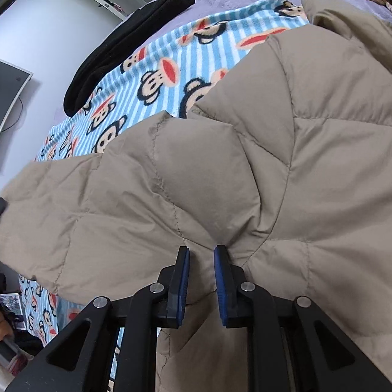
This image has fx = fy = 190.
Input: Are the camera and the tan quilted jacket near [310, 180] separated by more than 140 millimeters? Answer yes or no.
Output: no
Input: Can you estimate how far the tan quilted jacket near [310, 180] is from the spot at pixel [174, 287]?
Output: Estimated: 84 millimeters.
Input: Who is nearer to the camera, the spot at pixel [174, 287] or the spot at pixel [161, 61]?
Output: The closer one is the spot at pixel [174, 287].
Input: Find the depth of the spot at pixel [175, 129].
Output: 122 millimeters, roughly.
